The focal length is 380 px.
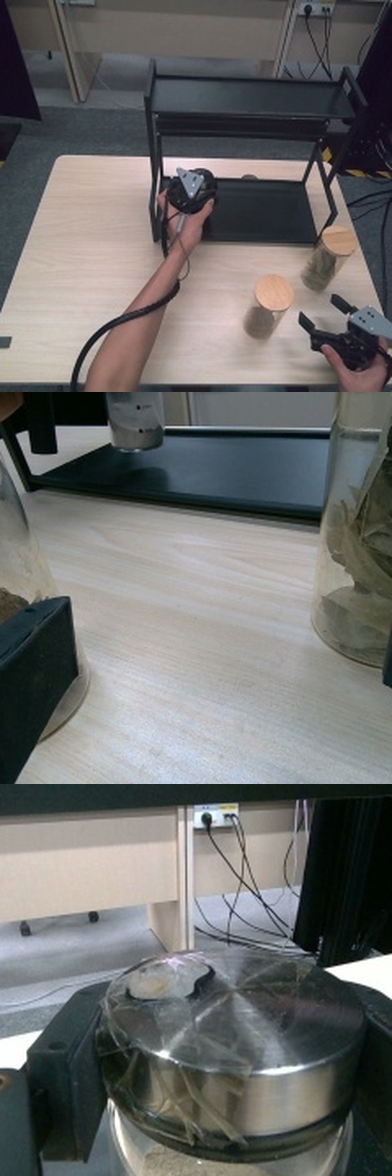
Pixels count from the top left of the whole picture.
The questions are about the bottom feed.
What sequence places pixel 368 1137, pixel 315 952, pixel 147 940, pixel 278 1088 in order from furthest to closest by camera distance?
1. pixel 147 940
2. pixel 315 952
3. pixel 368 1137
4. pixel 278 1088

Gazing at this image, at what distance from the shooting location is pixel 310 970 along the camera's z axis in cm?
9.7

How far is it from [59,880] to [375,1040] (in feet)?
4.604

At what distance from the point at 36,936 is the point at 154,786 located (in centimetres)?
202.1

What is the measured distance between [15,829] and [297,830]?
101.9 cm

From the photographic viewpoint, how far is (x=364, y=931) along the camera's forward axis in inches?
53.30

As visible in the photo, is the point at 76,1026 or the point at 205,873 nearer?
the point at 76,1026

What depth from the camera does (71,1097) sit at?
0.071 meters

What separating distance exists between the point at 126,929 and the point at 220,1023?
6.732 feet

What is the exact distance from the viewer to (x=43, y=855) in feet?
4.190

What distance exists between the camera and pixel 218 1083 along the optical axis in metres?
0.066

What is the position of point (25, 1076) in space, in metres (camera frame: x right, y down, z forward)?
(-0.031, 0.017, 0.069)

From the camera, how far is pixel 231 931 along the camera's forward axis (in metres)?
1.994

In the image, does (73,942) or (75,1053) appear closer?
(75,1053)

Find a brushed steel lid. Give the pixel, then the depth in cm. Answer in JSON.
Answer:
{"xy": [235, 1025], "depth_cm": 7.7}

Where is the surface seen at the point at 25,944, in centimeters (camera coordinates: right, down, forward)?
(-85.8, -18.2, 192.0)

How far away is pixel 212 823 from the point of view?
140.2 centimetres

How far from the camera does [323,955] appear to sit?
141.7 cm
